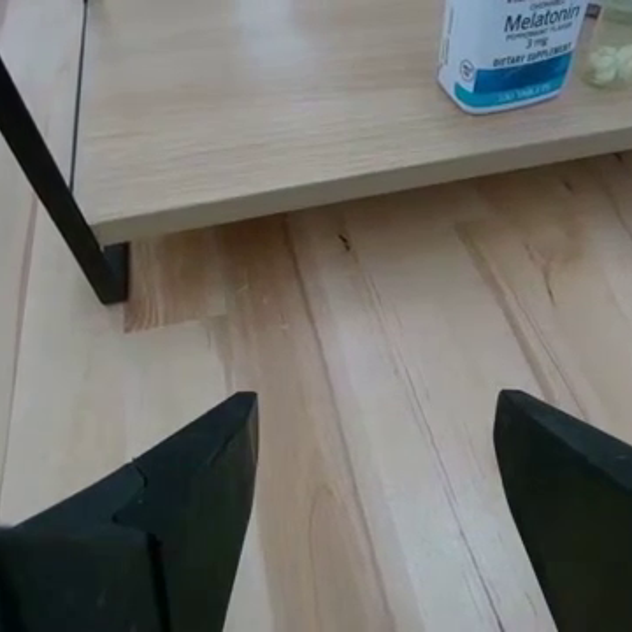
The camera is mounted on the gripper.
remaining gripper advance to the white bottle (centimetres): 14.6
the white bottle lateral side vs the fingertips: right
wrist-cam vertical offset from the gripper axis to the white bottle (centimetres; positive means up): 7.8
